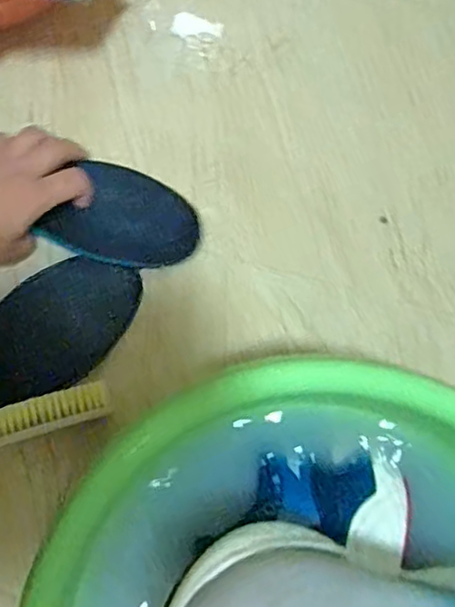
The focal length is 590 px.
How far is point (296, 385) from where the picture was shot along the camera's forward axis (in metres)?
0.395

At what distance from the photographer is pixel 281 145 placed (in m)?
0.551

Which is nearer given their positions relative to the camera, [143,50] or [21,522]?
[21,522]

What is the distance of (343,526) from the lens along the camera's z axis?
1.395 feet

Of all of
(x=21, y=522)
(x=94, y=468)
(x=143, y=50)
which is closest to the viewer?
(x=94, y=468)

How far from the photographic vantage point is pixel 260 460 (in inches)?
17.08

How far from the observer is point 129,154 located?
1.694ft

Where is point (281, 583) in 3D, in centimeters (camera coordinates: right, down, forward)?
(2.2, 13.1, 32.2)

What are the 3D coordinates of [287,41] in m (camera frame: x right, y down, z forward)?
(0.058, -0.256, 0.556)

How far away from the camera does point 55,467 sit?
19.26 inches

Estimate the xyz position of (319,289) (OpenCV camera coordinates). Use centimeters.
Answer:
(7.5, -1.7, 53.4)

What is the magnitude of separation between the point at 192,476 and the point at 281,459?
0.062 m

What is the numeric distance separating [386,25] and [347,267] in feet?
0.823

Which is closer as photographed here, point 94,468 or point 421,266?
point 94,468

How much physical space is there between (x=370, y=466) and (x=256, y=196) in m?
0.233

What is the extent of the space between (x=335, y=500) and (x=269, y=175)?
0.269m

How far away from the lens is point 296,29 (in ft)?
1.832

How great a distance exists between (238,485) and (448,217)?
304mm

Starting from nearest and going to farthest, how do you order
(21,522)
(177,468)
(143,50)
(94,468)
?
(94,468), (177,468), (21,522), (143,50)

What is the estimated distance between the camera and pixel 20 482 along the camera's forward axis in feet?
1.579

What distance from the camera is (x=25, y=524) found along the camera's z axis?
1.568 ft

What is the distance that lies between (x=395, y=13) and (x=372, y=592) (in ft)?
1.659

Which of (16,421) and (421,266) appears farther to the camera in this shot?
(421,266)
